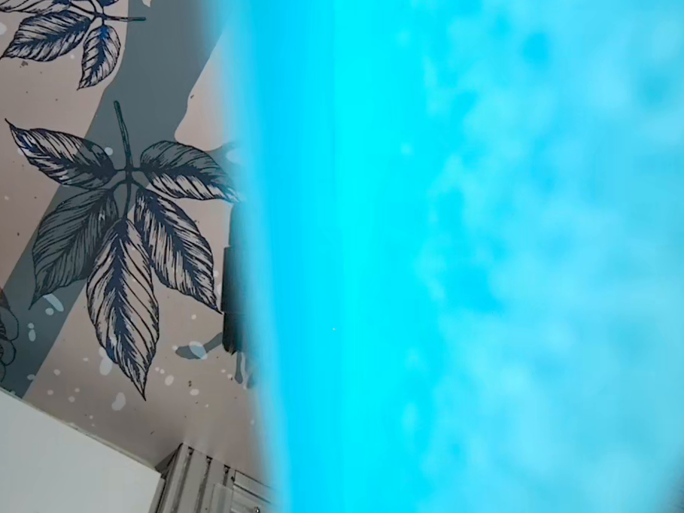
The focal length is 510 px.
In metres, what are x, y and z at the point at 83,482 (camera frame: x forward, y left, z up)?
(0.617, 0.302, -0.245)

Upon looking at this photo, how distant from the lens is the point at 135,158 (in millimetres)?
619

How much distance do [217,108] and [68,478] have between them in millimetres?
441

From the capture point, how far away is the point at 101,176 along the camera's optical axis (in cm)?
62.3

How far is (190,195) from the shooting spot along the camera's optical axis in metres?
0.64

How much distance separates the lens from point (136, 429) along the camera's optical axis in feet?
2.46

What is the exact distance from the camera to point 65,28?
0.56 m

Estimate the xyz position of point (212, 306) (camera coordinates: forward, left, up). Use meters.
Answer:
(0.695, 0.175, -0.061)

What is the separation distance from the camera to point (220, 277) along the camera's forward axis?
0.68 metres

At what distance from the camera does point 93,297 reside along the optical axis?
2.218 ft

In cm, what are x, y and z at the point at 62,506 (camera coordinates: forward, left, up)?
(58.0, 30.8, -25.5)

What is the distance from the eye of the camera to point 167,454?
30.13 inches

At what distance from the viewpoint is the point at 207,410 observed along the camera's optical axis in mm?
749
